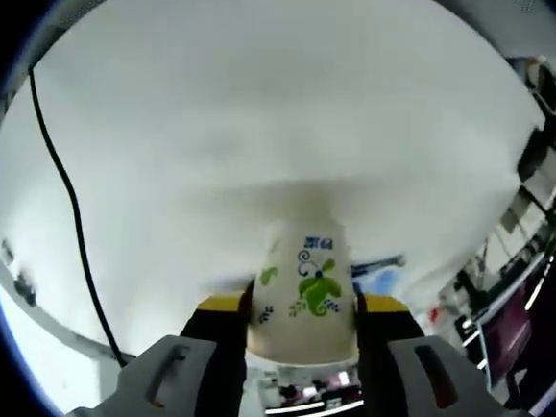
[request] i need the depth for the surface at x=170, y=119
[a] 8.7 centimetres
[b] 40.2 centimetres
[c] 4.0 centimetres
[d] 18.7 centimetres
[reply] a
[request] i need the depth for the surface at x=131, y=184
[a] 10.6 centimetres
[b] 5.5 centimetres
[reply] a
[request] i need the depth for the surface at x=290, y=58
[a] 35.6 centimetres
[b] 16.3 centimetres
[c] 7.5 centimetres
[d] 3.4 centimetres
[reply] c
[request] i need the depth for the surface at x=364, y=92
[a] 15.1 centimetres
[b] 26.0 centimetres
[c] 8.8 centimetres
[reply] c
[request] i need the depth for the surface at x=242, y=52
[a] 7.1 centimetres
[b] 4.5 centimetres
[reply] a
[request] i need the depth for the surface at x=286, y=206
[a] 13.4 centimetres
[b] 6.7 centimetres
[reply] a
